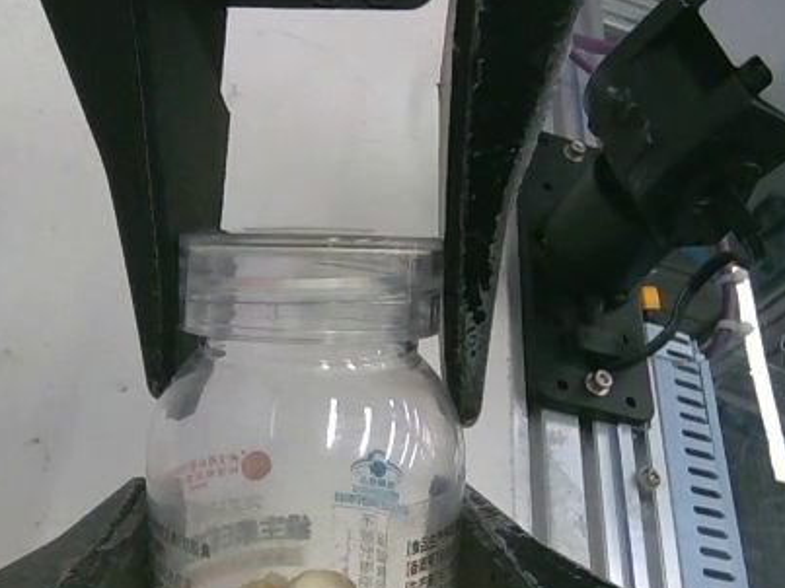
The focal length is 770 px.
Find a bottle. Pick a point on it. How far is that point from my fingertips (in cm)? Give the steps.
Where the fingertips would meet: pixel (305, 497), depth: about 14.9 cm
Bottle: pixel (306, 441), depth: about 10.3 cm
Forward = object depth - fingertip depth = 10.3 - 14.9 = -4.6 cm
Right of the fingertips: about 0.0 cm
Down from the fingertips: about -1.3 cm
Straight-line distance = sqrt(forward^2 + right^2 + down^2) = sqrt((-4.6)^2 + 0.0^2 + (-1.3)^2) = 4.8 cm
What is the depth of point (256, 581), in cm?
10.4
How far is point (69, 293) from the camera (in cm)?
34.4
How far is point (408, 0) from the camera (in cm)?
14.7
